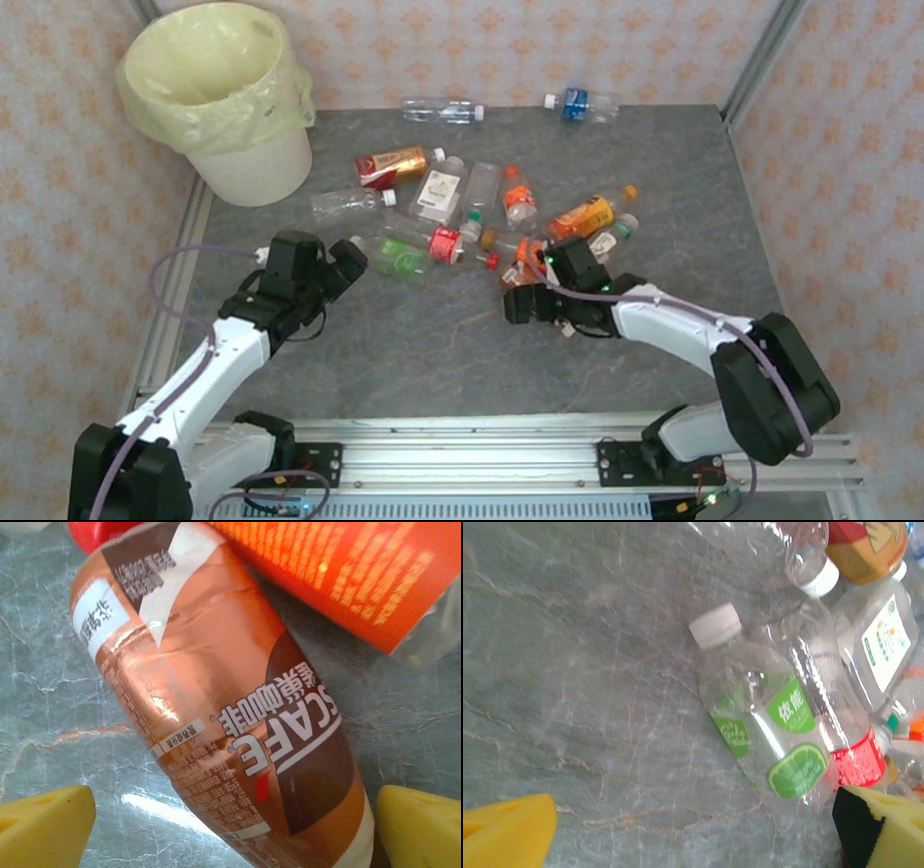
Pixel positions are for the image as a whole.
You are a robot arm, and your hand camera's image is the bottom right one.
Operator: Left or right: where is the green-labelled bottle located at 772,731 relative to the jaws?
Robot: Right
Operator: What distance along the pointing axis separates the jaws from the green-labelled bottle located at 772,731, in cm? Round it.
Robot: 8 centimeters
